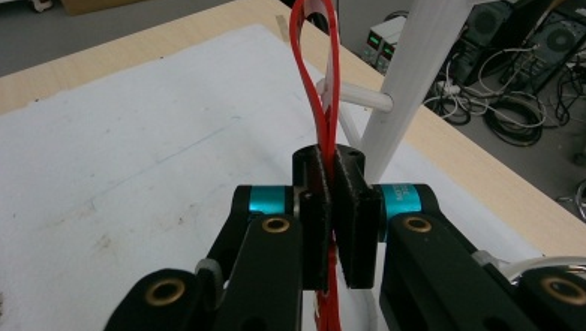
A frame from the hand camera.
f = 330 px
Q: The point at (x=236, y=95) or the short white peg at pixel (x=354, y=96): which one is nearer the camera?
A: The short white peg at pixel (x=354, y=96) is the nearer one.
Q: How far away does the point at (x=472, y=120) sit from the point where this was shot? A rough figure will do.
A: It's 49 in away.
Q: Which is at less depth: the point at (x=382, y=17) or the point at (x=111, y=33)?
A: Going with the point at (x=111, y=33).
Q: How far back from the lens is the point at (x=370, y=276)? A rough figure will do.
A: Approximately 3 in.
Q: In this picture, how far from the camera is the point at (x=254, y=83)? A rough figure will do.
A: Depth: 14 in.
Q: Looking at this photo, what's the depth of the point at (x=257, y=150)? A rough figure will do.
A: It's 12 in away.
